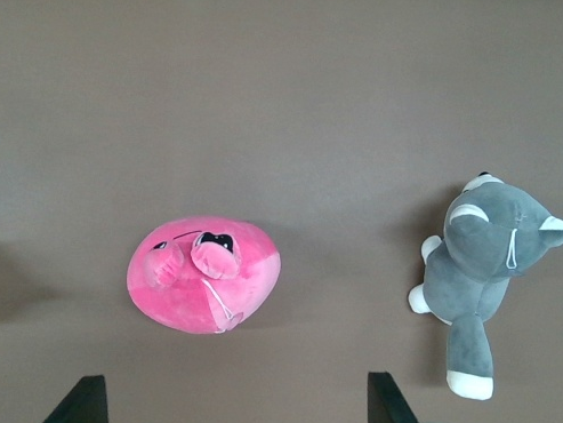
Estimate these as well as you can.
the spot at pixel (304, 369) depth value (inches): 24.7
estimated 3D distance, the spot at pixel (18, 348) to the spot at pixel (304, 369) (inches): 16.2
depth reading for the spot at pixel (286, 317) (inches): 24.8
